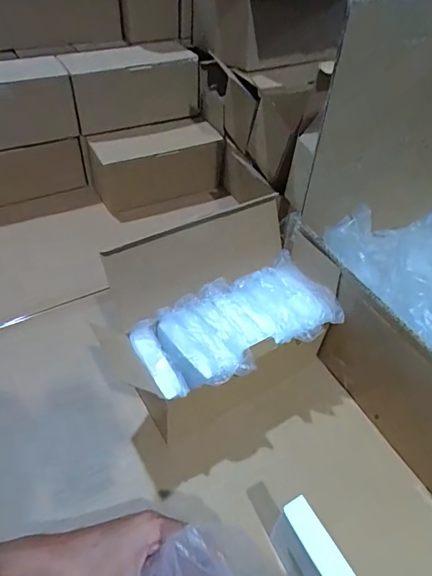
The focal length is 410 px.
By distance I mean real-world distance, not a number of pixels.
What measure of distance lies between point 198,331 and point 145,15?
2.071 feet

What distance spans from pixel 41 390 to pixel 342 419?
347 millimetres

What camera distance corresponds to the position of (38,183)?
0.691 m

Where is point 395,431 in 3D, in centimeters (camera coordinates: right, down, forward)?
(19.7, 15.7, 45.0)

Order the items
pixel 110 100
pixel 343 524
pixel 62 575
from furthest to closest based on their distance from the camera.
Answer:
pixel 110 100 → pixel 343 524 → pixel 62 575

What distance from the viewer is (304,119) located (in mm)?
515

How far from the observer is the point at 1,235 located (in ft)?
2.200

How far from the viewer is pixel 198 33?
704mm

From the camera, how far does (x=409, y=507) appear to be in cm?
40.6

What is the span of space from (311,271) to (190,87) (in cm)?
42.9

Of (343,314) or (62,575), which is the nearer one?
(62,575)

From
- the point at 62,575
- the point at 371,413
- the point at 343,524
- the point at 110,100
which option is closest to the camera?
the point at 62,575

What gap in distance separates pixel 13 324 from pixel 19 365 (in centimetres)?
6.6

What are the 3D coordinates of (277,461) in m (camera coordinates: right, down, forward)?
(0.065, 0.184, 0.436)

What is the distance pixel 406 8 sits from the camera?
33.5 centimetres

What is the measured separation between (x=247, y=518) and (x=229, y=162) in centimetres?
56.0

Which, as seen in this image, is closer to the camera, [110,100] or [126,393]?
[126,393]

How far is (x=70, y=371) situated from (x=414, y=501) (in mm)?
395

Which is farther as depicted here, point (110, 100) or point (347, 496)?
point (110, 100)

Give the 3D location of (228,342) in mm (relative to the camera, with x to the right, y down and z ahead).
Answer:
(12, 54, 409)

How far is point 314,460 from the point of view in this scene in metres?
0.430

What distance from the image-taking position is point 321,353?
0.508 meters

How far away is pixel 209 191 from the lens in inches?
30.92
